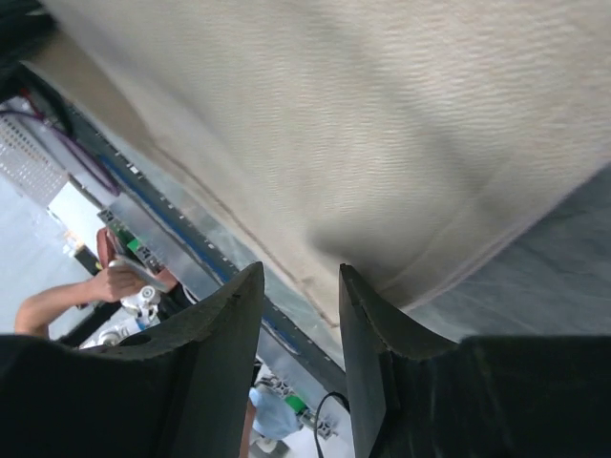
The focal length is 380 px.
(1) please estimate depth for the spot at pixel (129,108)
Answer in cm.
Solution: 21.3
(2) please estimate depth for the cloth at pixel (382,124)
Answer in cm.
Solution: 9.4
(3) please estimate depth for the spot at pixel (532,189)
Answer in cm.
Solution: 7.7
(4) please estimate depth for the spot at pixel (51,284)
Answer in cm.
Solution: 243.0
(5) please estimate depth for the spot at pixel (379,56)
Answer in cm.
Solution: 8.1
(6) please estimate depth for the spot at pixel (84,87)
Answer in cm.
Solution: 21.2
